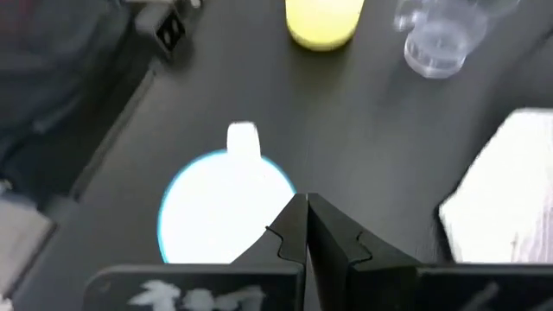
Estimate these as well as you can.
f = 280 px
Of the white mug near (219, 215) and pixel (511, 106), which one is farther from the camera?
Pixel (511, 106)
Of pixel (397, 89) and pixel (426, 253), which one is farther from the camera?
Pixel (397, 89)
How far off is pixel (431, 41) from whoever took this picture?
283 millimetres
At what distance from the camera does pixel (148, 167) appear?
294 millimetres
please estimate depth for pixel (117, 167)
296 millimetres
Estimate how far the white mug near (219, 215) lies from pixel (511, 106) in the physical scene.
319 millimetres
